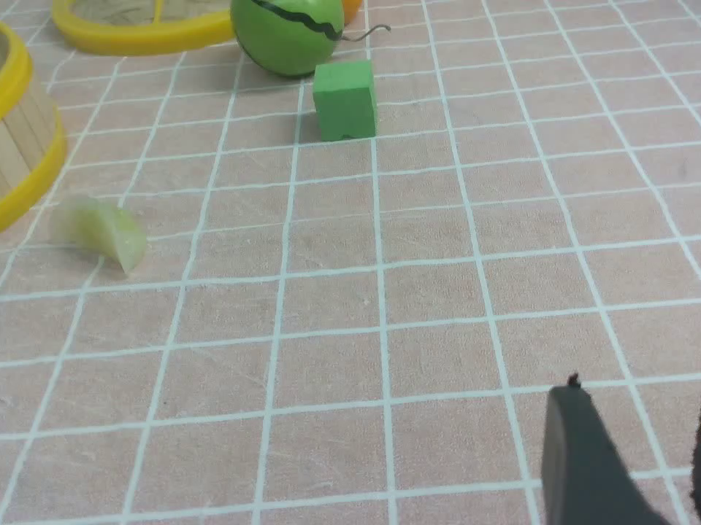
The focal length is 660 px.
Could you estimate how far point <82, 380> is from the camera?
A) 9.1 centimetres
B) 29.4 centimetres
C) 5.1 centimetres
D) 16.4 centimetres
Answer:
B
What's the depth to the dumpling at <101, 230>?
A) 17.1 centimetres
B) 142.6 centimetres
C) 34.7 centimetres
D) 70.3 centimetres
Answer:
C
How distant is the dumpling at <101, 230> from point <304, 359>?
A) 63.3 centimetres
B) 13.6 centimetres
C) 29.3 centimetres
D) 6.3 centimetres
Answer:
B
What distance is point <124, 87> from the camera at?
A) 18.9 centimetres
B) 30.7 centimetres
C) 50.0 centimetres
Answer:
C
